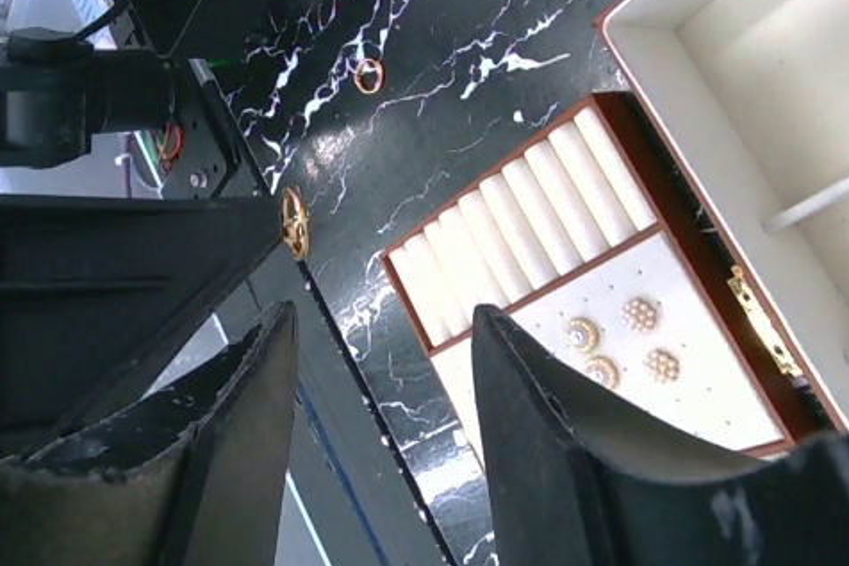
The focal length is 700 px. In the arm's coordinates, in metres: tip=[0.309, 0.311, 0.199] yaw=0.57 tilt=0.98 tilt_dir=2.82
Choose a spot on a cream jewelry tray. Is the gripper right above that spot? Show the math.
Cream jewelry tray: pixel (787, 50)
Going straight down, the gripper lands at: (705, 213)
Offset right in the image ~ 0.028 m
Offset up in the image ~ 0.063 m
Image right, in the arm's axes = (cos(yaw), sin(yaw)) = (cos(0.57), sin(0.57)) = (0.842, 0.540)
Image up, in the arm's axes = (-sin(yaw), cos(yaw)) = (-0.540, 0.842)
Move = offset right * image right + offset up * image up = 0.028 * (0.842, 0.540) + 0.063 * (-0.540, 0.842) = (-0.010, 0.068) m
Goal = tip + move = (0.309, 0.311) + (-0.010, 0.068) = (0.299, 0.379) m
Length of the move = sqrt((-0.010)**2 + 0.068**2) = 0.069 m
Lined up (within 0.02 m)? 0.069 >= 0.02, so no
